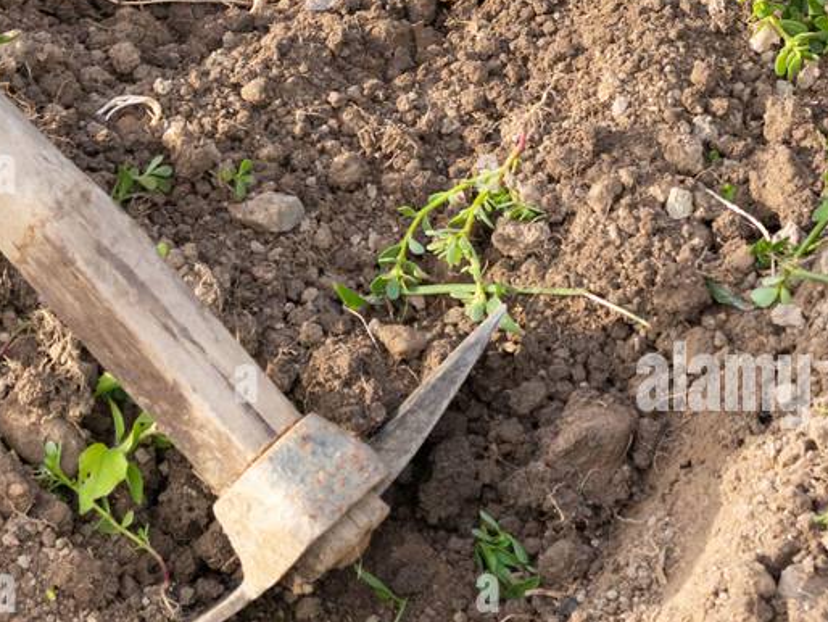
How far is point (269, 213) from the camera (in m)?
2.715
